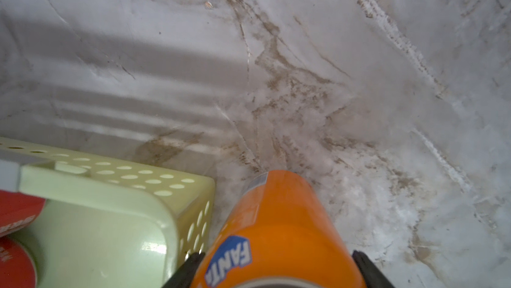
(1) Is 10cm more than the distance from the fingertips to the orange can located at x=278, y=276? Return a boolean.
Solution: True
